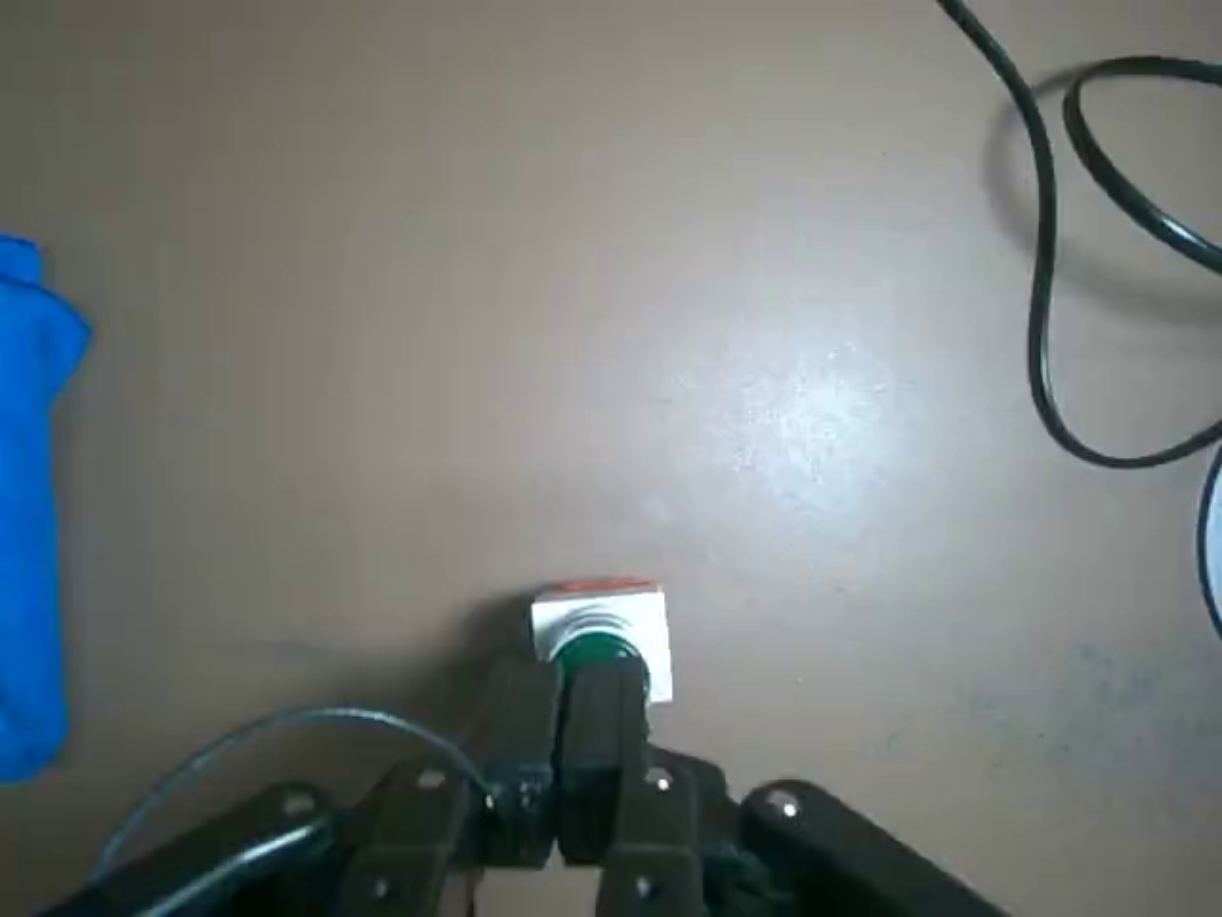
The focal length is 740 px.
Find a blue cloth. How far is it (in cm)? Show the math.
Position in the image: (44, 335)
Endpoints: (44, 291), (44, 765)
Size in the image = 765 - 291 = 474 px
Physical size ~ 15.2 cm
Depth = focal length * physical size / size in the image = 740 * 15.2 / 474 = 23.7 cm
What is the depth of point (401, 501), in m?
0.246
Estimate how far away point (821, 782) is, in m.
0.249
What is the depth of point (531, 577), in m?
0.247
